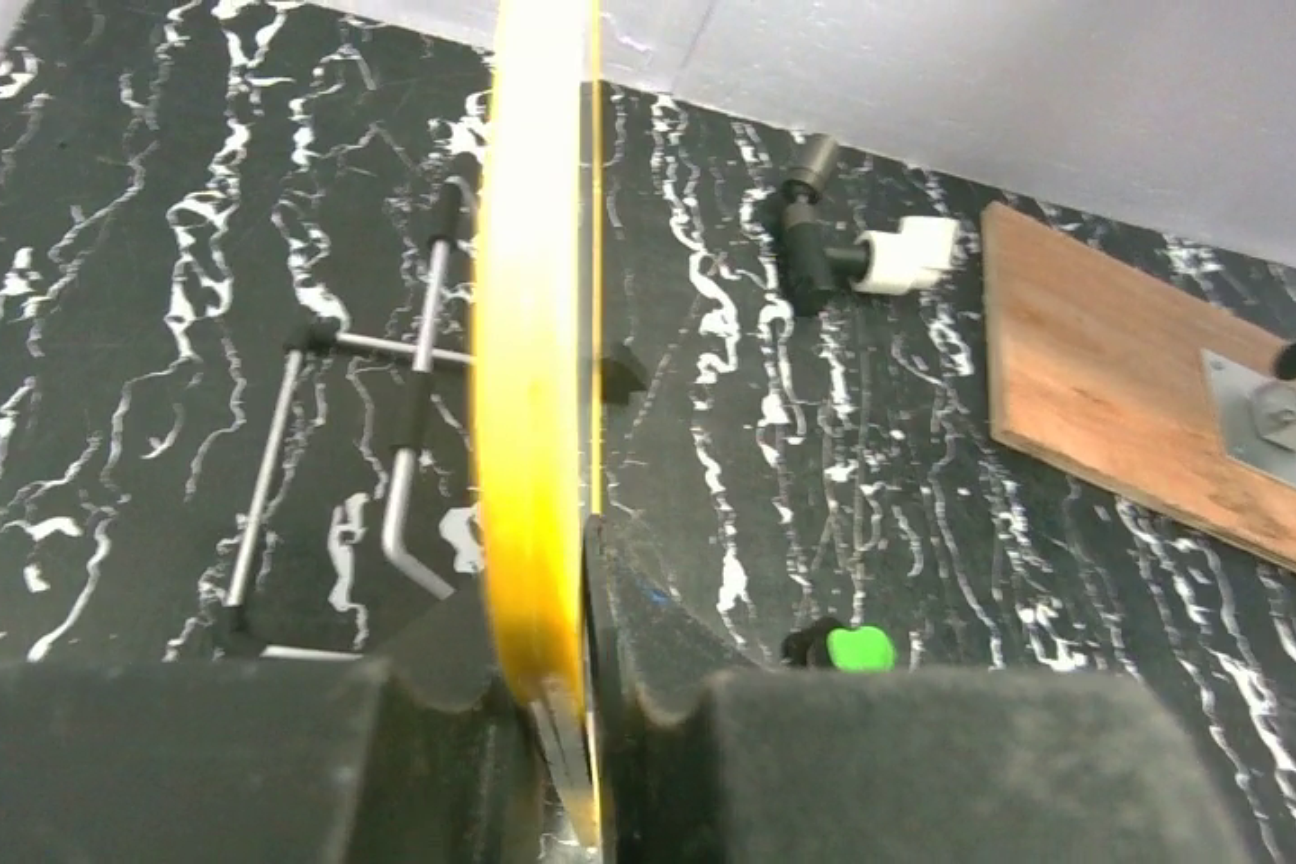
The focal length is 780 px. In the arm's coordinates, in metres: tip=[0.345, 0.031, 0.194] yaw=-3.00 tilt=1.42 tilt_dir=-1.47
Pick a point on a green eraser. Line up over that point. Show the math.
Green eraser: at (859, 648)
Where the gripper would land: (431, 718)
Gap right in the image ≈ 0.184 m
Gap up in the image ≈ 0.037 m
Image right, in the arm's axes = (cos(yaw), sin(yaw)) = (cos(-3.00), sin(-3.00)) = (-0.990, -0.141)
Image up, in the arm's axes = (-sin(yaw), cos(yaw)) = (0.141, -0.990)
Move = gap right × image right + gap up × image up = 0.184 × (-0.990, -0.141) + 0.037 × (0.141, -0.990) = (-0.177, -0.063) m
Target = tip + move = (0.345, 0.031) + (-0.177, -0.063) = (0.168, -0.032) m
Length of the move = √((-0.177)² + (-0.063)²) = 0.188 m
Lined up to begin with (within 0.02 m)? 0.188 ≥ 0.02, so no
